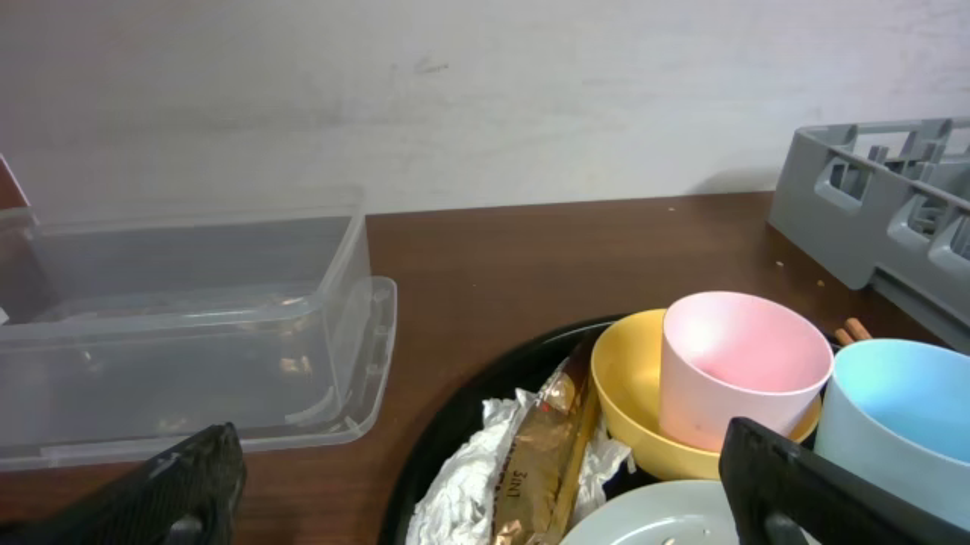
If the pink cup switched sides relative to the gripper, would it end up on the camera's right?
No.
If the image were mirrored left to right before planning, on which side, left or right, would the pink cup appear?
Left.
